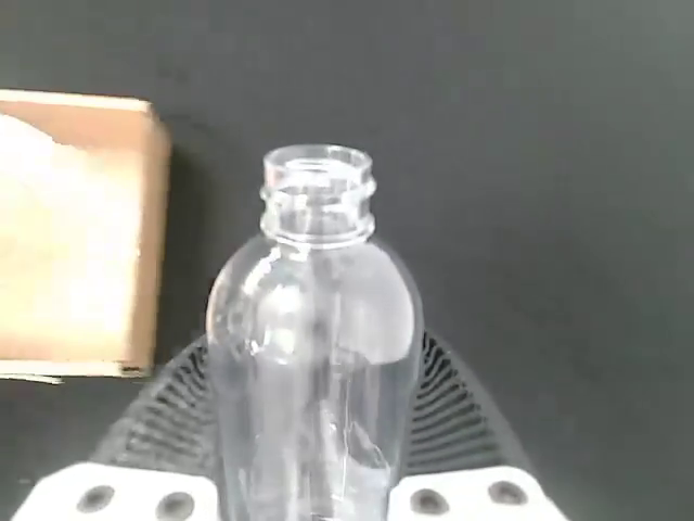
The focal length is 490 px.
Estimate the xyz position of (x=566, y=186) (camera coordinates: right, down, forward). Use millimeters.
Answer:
(155, -47, 339)

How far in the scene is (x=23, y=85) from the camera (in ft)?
1.089

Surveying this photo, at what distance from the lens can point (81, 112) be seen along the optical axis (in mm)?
287

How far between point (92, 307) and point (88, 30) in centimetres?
19.2

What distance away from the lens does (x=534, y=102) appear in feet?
1.147

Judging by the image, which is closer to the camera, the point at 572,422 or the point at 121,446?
the point at 121,446

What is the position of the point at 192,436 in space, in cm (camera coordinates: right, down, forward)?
(-2.7, 3.3, 8.9)

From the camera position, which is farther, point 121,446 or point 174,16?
point 174,16

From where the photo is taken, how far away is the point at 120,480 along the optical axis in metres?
0.076

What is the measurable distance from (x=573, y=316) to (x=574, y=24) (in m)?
0.214

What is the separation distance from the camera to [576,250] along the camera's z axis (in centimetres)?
33.1

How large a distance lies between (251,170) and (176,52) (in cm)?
10.0

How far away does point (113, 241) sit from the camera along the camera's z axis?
0.312 metres

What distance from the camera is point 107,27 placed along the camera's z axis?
0.343m

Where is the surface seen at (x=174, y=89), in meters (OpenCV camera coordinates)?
(-0.113, -0.113, 0.336)

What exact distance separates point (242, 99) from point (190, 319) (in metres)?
0.152

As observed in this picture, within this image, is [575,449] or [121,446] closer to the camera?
[121,446]

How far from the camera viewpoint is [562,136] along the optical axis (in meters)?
0.346

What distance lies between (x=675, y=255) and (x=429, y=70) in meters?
0.209

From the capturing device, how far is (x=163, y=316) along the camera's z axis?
0.307 m

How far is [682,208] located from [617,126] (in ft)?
0.235
